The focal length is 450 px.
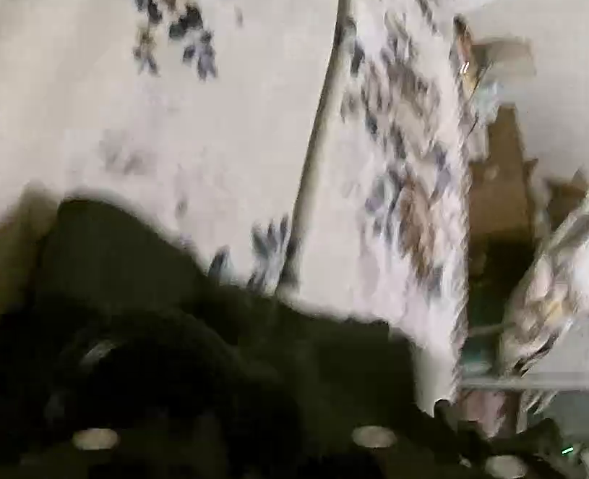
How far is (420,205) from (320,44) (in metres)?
0.26

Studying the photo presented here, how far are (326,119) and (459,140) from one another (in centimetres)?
59.0

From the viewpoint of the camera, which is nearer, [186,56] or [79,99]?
[79,99]

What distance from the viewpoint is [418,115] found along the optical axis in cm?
57.2

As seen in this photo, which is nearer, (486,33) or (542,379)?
(486,33)

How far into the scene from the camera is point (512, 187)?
5.042 feet

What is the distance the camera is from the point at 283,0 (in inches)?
11.45

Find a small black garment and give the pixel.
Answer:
(153,304)

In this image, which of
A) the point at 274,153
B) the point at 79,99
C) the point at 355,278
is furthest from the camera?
the point at 355,278

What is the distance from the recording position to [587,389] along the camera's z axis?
6.398ft

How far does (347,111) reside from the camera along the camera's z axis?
1.193ft

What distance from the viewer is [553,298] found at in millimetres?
1496

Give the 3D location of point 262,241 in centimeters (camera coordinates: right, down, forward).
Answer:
(-1.8, 0.1, 24.7)

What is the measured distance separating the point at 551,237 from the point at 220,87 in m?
1.72

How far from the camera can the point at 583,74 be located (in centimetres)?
139.8

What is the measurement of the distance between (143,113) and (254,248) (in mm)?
96

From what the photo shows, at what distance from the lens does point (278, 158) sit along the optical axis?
26.8cm

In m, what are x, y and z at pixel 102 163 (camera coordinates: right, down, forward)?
(-0.074, -0.030, 0.159)
